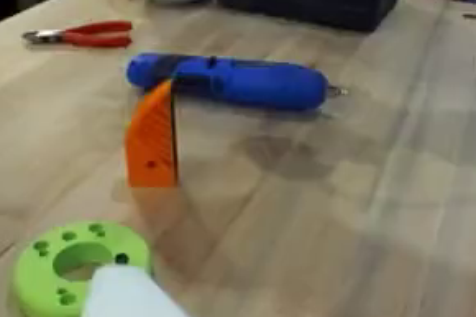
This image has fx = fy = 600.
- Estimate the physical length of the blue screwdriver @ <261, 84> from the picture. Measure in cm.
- 20.8 centimetres.
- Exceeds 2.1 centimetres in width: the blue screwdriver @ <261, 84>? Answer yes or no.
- Yes.
